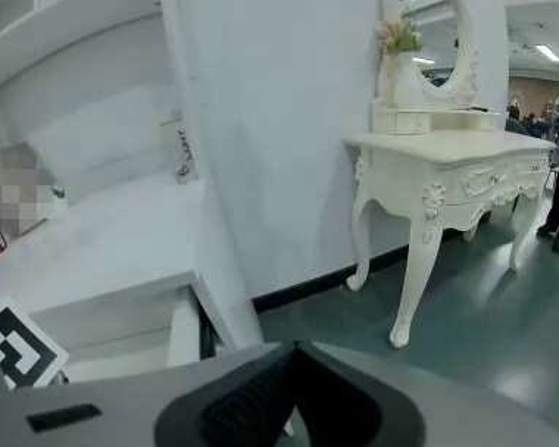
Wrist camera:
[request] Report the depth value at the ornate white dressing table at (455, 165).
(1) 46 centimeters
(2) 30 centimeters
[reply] 1
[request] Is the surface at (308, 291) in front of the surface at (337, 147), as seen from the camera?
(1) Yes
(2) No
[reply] 2
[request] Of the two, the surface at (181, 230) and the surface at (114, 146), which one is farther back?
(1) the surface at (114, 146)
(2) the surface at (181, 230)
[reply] 1
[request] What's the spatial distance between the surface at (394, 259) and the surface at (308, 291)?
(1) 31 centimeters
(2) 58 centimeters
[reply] 2
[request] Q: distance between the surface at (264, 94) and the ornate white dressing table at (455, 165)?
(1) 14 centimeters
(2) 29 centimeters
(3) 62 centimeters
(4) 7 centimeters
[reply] 3
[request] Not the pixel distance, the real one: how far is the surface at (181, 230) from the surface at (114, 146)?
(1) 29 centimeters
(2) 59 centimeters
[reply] 2
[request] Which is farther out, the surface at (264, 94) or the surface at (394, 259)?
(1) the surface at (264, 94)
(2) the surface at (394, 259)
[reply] 2
